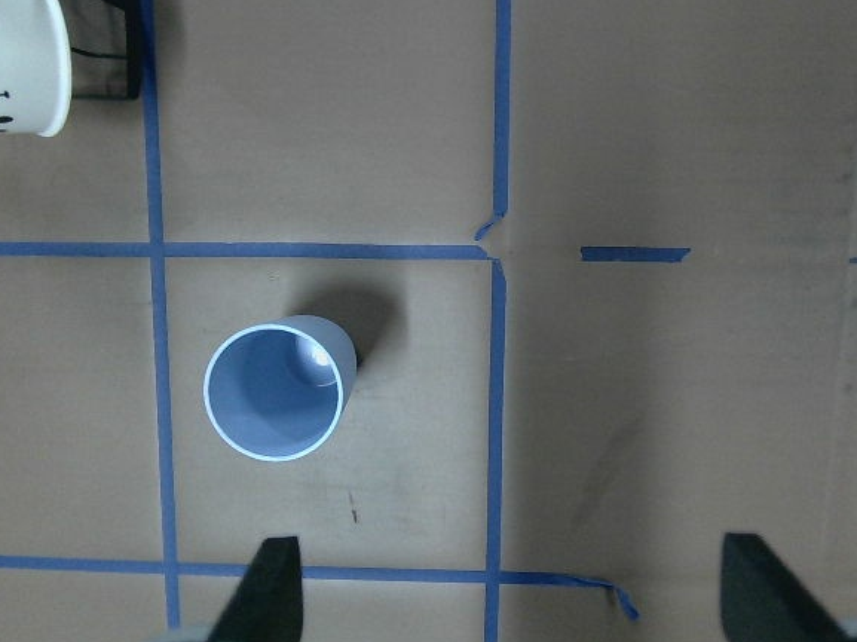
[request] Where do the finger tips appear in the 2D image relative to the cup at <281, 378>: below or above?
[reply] below
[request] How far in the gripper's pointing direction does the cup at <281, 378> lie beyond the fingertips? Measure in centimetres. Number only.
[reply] 31.9
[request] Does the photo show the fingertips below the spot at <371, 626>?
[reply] no
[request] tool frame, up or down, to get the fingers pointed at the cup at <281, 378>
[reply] down
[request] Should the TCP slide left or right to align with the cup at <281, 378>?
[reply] left
